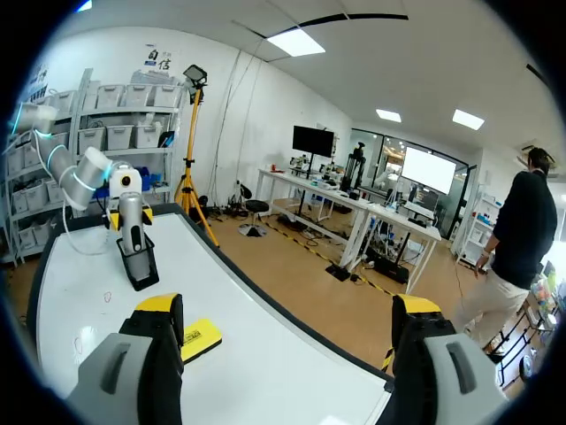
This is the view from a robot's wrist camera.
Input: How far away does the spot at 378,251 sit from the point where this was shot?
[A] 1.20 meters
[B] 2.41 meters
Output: B
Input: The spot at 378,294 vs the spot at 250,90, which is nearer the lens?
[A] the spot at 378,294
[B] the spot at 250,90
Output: A
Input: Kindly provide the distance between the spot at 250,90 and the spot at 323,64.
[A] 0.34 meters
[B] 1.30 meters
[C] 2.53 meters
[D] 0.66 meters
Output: B
